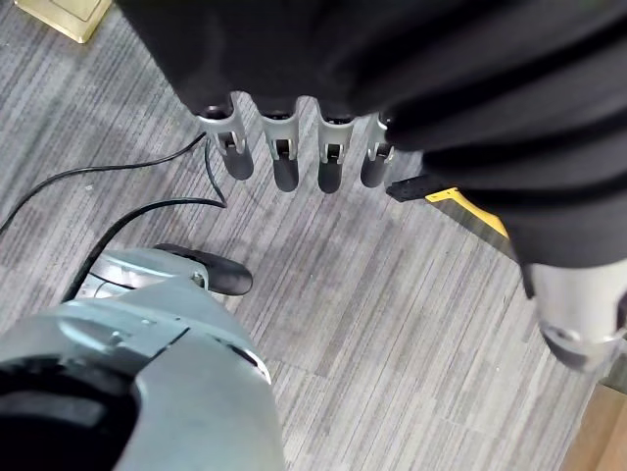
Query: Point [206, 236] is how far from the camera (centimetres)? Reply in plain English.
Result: About 60.3 cm from the camera.
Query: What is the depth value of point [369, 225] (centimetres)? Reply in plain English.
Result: Maybe 69.6 cm.
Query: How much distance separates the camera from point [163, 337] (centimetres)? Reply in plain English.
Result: Roughly 17.7 cm.
